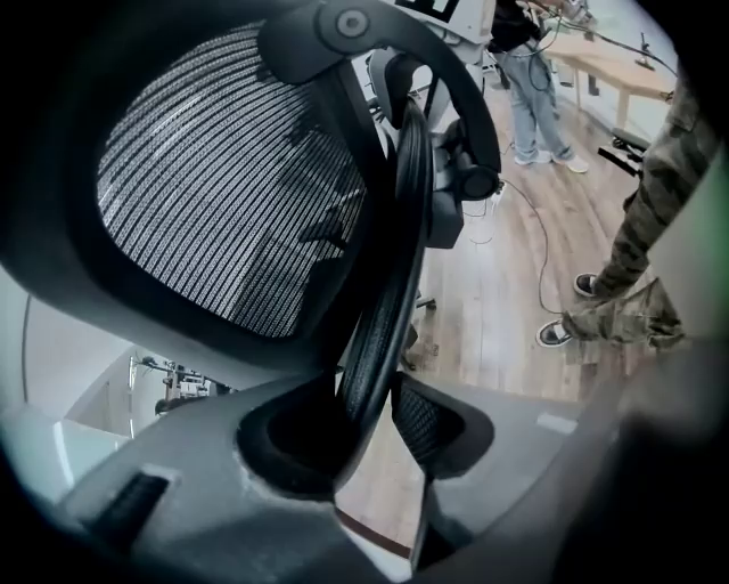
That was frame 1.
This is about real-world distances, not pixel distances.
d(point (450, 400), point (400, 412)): 41 mm
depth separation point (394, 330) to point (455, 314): 726 mm
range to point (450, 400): 66 mm
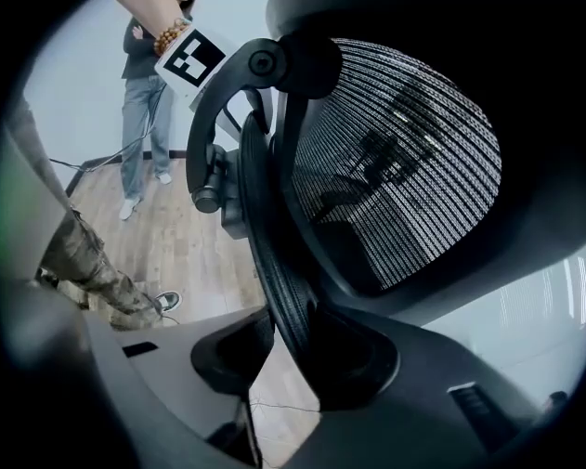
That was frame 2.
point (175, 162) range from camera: 1100 mm
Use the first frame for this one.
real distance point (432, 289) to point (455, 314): 193 mm
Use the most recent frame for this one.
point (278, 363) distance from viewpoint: 670 mm
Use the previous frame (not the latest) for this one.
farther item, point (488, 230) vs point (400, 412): point (488, 230)
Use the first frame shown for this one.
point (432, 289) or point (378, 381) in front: point (378, 381)
